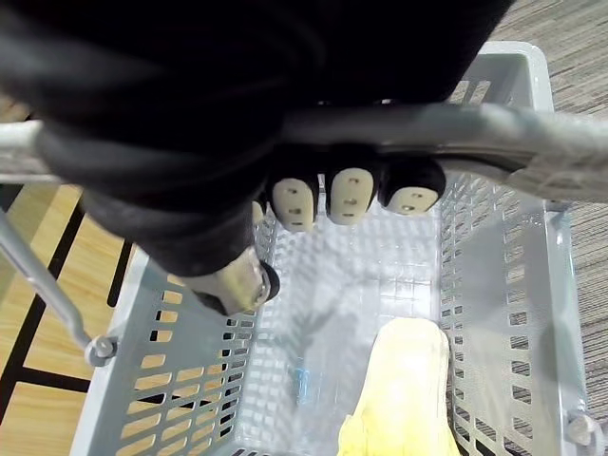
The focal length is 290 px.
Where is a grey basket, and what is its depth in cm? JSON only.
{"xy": [262, 384], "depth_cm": 32.5}
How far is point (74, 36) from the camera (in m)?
0.040
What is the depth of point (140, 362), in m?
0.194
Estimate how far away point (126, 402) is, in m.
0.183
